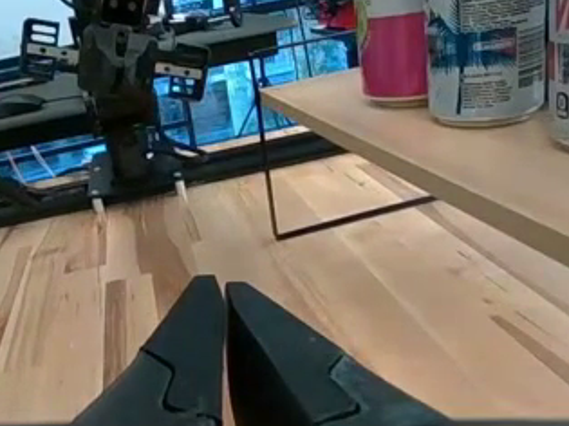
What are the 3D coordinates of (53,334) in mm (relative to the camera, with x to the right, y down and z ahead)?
(-190, 101, 459)

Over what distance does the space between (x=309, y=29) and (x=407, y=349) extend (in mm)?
3123

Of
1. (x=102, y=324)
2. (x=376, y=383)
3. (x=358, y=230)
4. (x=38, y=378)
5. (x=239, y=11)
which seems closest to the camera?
(x=376, y=383)

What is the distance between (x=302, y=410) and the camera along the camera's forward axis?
0.063 m

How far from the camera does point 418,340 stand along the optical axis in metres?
0.410

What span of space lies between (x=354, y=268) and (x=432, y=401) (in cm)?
16.8

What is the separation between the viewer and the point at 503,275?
1.567 feet

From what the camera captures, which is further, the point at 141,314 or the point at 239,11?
the point at 239,11

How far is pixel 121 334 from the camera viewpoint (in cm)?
45.0

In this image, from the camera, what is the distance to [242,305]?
9.1cm

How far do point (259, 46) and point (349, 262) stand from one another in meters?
0.735

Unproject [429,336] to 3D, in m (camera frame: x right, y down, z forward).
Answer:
(0.093, 0.082, 0.414)

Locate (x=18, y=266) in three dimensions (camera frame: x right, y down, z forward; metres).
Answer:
(-0.284, 0.058, 0.593)

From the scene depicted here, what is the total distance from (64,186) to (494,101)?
0.609m

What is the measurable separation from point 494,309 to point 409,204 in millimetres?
204

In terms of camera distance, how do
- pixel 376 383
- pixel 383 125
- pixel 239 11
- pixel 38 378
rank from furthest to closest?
pixel 239 11, pixel 38 378, pixel 383 125, pixel 376 383

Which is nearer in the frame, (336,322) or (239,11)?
(336,322)

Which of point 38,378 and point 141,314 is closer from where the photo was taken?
point 38,378

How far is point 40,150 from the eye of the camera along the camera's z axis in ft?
3.622

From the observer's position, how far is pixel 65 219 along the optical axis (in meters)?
0.711

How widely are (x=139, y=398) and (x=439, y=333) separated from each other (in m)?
0.378

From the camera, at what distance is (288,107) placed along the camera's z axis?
45.7 centimetres

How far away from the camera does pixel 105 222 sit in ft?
2.232
